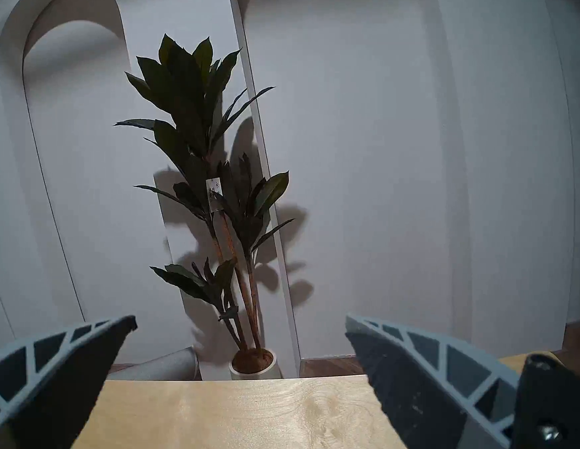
Point 42,213 has a depth from the camera of 5 feet.
Relative to the camera, the potted plant near 215,201 sits at a depth of 4 feet.
The distance between the camera and point 492,81 comes out to 4 feet.
As far as I can tell, point 437,239 is 5 feet from the camera.
In camera coordinates, point 338,111 has a depth of 5 feet.
Comparing how far point 515,224 and point 26,287 are from the camera, the farther is point 26,287.
